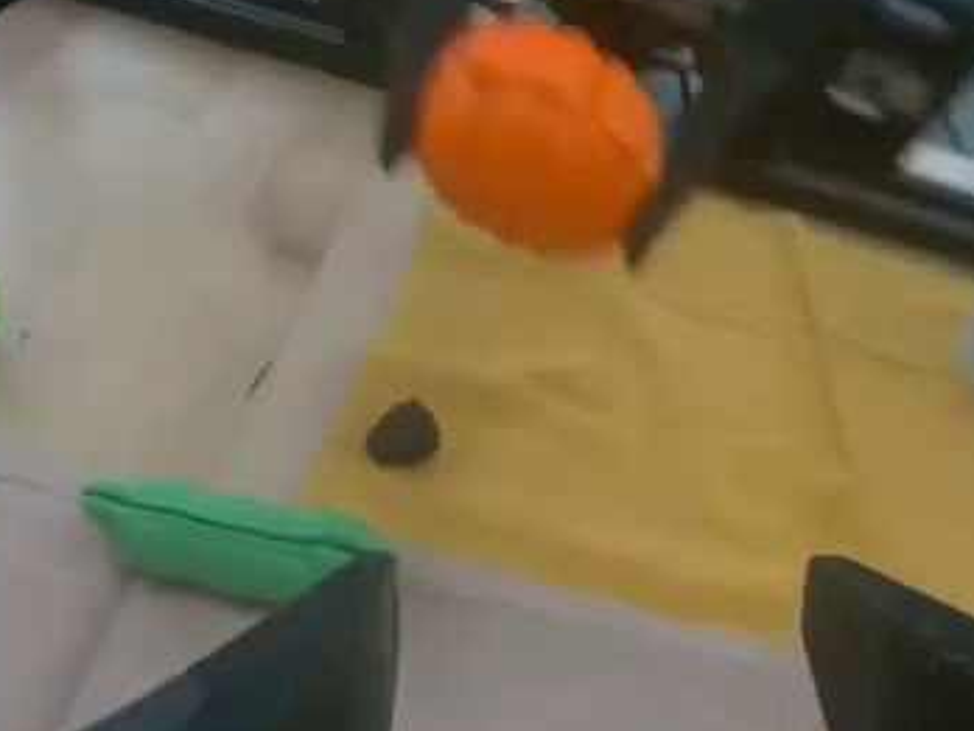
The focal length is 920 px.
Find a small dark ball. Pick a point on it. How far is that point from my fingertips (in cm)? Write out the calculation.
Where the fingertips would meet: pixel (582, 613), depth: about 10.9 cm
Small dark ball: pixel (404, 435), depth: about 33.9 cm
Ahead = object depth - fingertip depth = 33.9 - 10.9 = 23.0 cm
Right of the fingertips: about -4.4 cm
Down from the fingertips: about -2.7 cm
Distance = sqrt(ahead^2 + right^2 + down^2) = sqrt(23.0^2 + (-4.4)^2 + (-2.7)^2) = 23.6 cm
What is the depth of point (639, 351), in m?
0.43
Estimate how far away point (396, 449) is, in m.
0.34
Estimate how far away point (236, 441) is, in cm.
33.3
